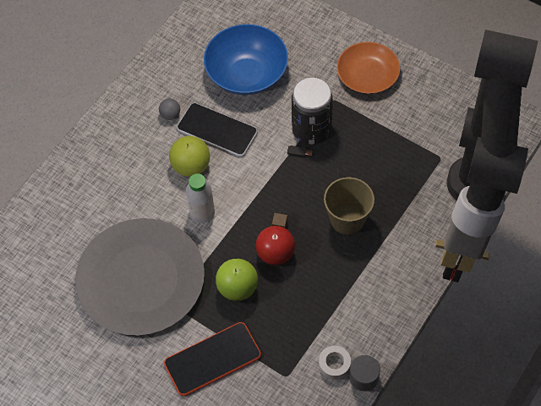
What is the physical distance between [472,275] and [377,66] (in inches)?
27.88

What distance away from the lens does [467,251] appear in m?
1.77

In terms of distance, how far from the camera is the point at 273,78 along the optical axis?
7.364ft

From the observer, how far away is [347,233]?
208.4 cm

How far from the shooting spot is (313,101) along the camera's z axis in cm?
208.5

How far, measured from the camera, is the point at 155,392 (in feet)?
6.39

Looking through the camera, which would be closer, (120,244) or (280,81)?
(120,244)

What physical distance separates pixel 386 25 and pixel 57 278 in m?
1.43

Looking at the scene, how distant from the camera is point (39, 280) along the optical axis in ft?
6.75

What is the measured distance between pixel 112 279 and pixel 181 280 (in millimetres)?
127

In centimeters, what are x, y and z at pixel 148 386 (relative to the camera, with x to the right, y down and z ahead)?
(-21.4, 32.0, 195.3)

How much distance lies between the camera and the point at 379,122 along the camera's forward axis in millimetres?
2207

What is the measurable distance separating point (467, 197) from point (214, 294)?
0.54 m

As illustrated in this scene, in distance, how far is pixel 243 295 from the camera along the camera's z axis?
1986mm

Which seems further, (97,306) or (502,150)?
(97,306)

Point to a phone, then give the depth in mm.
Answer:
(212, 359), 1965 mm

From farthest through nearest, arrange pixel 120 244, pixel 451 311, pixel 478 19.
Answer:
1. pixel 478 19
2. pixel 451 311
3. pixel 120 244

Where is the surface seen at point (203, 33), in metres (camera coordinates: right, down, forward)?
(-0.140, -0.353, 2.325)

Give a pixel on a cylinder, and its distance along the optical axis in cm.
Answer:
[364, 373], 191.2 cm
